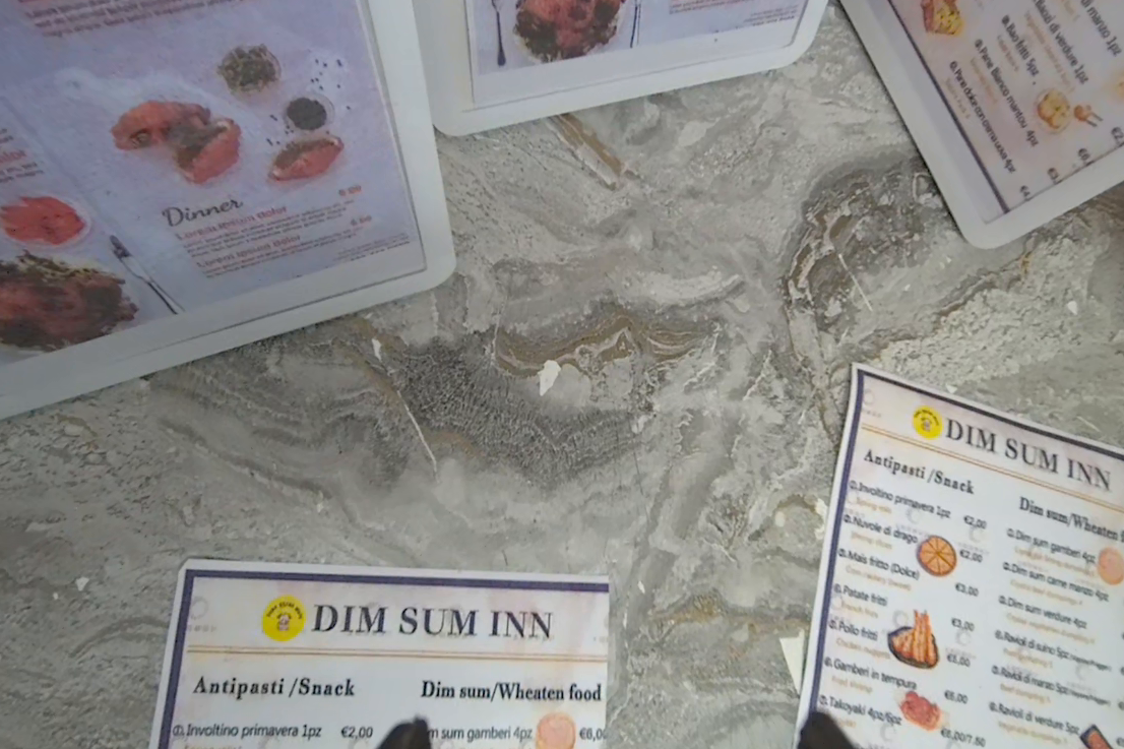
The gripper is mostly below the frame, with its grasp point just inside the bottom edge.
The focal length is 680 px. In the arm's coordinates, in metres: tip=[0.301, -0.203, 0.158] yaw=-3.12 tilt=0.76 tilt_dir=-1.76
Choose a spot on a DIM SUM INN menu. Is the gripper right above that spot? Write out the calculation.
DIM SUM INN menu: at (971, 668)
Spot straight below the gripper: (529, 635)
Gap right in the image ≈ 0.167 m
Gap up in the image ≈ -0.015 m
Image right, in the arm's axes = (cos(yaw), sin(yaw)) = (cos(-3.12), sin(-3.12)) = (-1.000, -0.022)
Image up, in the arm's axes = (-sin(yaw), cos(yaw)) = (0.022, -1.000)
Move = gap right × image right + gap up × image up = 0.167 × (-1.000, -0.022) + (-0.015) × (0.022, -1.000) = (-0.167, 0.011) m
Target = tip + move = (0.301, -0.203) + (-0.167, 0.011) = (0.134, -0.192) m
Distance to move = √((-0.167)² + 0.011²) = 0.167 m
Lined up (within 0.02 m)? 0.167 ≥ 0.02, so no
